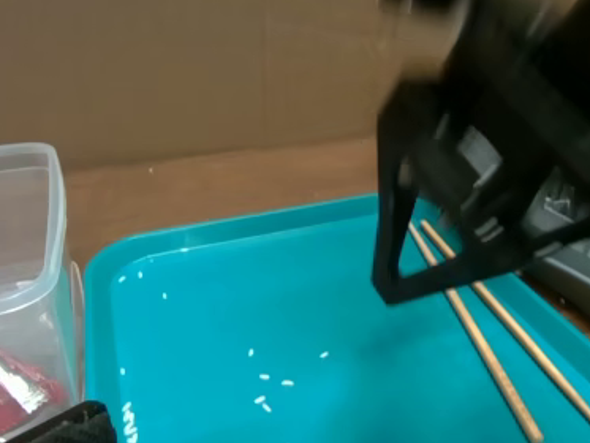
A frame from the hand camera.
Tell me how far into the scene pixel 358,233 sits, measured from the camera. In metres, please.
Roughly 0.457 metres from the viewpoint.
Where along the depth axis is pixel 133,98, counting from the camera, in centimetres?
57.3 centimetres or so.
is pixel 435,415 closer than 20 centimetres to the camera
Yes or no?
No.
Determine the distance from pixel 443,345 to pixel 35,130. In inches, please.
That's roughly 18.3 inches.
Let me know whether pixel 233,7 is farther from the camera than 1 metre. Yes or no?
No.
